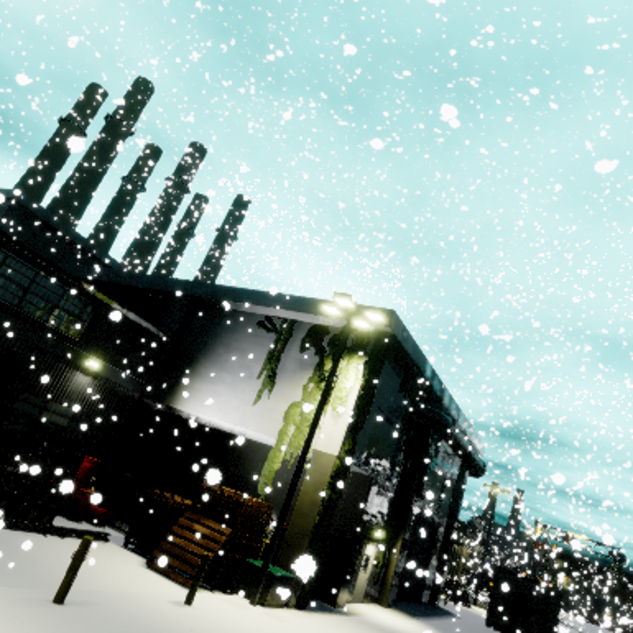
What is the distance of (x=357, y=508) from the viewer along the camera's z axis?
22.1m

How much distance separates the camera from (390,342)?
2160 cm

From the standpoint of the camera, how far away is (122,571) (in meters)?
15.4

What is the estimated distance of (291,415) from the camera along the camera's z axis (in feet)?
69.2

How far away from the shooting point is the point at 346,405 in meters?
19.7

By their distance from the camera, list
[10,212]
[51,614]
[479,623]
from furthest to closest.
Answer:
[10,212]
[479,623]
[51,614]

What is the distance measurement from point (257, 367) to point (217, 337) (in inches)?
114

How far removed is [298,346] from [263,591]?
9.23 meters

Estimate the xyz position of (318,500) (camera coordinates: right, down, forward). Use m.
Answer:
(0.11, 6.34, 18.72)

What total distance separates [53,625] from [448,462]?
91.6 ft

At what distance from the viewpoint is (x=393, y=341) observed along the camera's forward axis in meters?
21.3

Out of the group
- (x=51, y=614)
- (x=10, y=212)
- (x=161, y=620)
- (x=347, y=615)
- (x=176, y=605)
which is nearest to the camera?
(x=51, y=614)

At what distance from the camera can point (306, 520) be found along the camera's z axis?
18596 millimetres

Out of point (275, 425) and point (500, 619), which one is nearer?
point (275, 425)

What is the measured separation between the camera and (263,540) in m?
20.3

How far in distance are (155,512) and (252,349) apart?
7410 millimetres

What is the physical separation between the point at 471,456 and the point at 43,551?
23.9 m

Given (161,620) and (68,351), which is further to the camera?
(68,351)

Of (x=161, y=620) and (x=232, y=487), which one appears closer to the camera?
(x=161, y=620)

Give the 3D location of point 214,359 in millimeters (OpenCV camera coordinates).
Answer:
(-4535, 1888, 24161)

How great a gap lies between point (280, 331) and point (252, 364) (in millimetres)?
1853

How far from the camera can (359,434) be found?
21.7 meters

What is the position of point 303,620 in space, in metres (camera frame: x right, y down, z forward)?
(-0.35, 9.20, 16.68)
